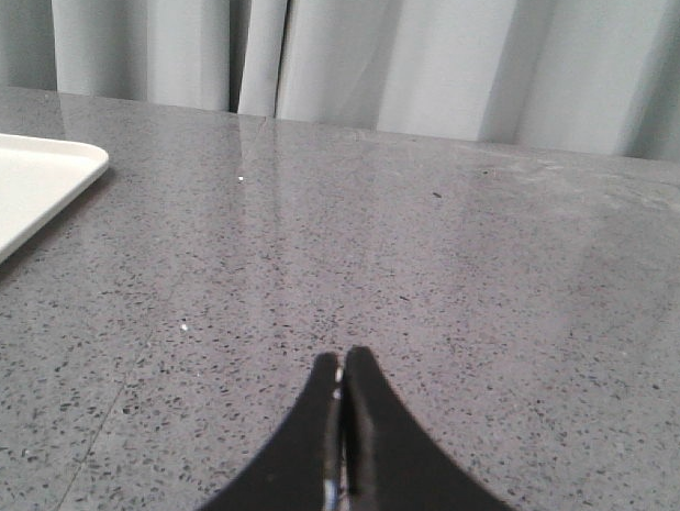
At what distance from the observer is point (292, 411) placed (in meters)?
0.088

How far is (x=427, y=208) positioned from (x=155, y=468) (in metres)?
0.293

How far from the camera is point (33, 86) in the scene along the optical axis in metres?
0.626

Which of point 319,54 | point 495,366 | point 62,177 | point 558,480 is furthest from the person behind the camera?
point 319,54

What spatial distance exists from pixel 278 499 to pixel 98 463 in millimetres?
149

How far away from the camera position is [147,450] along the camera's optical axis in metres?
0.193

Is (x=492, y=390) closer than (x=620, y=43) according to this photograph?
Yes

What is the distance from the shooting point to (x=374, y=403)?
89mm

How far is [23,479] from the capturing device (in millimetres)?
177

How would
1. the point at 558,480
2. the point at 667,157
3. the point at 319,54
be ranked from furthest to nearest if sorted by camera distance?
the point at 667,157
the point at 319,54
the point at 558,480

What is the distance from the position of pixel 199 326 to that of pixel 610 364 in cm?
20.2

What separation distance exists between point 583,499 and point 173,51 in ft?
1.848

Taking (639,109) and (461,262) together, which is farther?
(639,109)

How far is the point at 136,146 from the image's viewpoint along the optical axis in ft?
1.541

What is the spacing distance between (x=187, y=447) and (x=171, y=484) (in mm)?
15

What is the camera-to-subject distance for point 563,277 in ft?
1.137

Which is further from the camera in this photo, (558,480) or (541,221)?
(541,221)

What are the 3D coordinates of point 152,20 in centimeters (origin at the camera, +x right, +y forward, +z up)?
(-20.1, 57.8, 25.2)

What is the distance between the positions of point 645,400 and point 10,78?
2.222ft

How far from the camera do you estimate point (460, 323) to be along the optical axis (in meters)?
0.287

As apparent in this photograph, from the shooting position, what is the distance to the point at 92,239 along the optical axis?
1.045 feet

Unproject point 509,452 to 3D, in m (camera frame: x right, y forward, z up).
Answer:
(0.065, 0.212, -0.076)

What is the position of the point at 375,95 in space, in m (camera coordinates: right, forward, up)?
(0.042, 0.637, 0.190)
